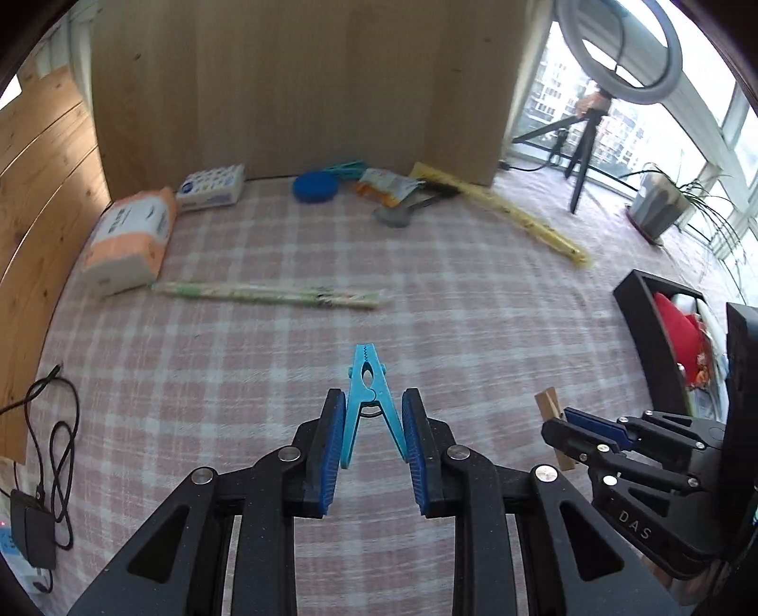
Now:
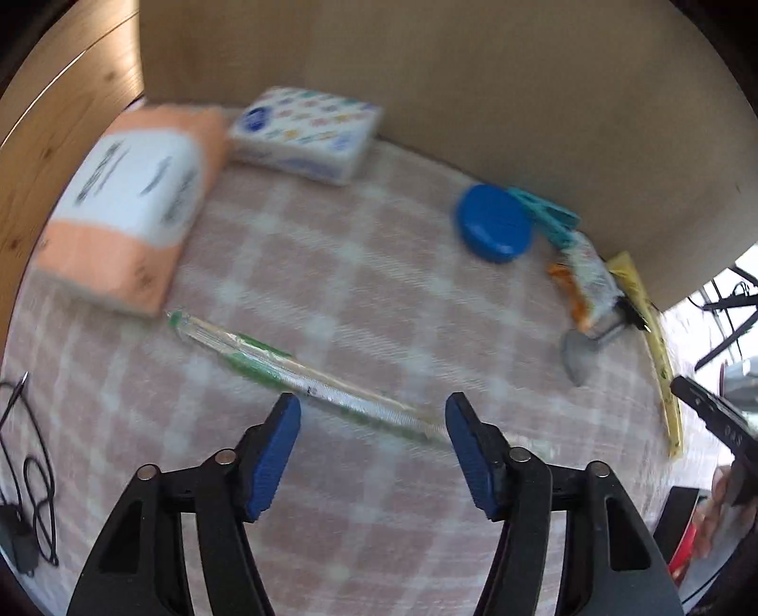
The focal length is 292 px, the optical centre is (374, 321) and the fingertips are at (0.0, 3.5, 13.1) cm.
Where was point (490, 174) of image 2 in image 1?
[308, 169]
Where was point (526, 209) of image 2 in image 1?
[332, 172]
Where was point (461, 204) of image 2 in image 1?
[293, 185]
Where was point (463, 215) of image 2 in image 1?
[296, 187]
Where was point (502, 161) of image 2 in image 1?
[312, 159]
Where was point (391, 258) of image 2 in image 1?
[265, 219]
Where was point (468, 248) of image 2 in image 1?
[304, 201]
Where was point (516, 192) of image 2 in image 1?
[325, 169]
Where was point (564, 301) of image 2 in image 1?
[376, 200]
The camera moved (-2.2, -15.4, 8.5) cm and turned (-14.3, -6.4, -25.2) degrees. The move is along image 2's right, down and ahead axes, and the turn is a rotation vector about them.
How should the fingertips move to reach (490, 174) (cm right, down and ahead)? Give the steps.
Match in image 1: (308, 169)
Lens distortion: too large to triangulate
Depth by eye ≈ 16.1 cm
Right of the camera ≈ 7.5 cm
Down from the camera ≈ -9.6 cm
Offset = (right, down, depth) − fingertips = (7.5, -9.6, 16.1) − (0.0, 3.5, 13.1) = (7.5, -13.1, 3.0) cm
Would the fingertips close on that exact spot? no
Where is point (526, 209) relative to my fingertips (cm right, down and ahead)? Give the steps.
Match in image 1: (332, 172)
Lens distortion: too large to triangulate
Depth by eye ≈ 14.8 cm
Right of the camera ≈ 9.0 cm
Down from the camera ≈ -6.7 cm
Offset = (right, down, depth) − fingertips = (9.0, -6.7, 14.8) − (0.0, 3.5, 13.1) = (9.0, -10.2, 1.7) cm
Would the fingertips close on that exact spot? no
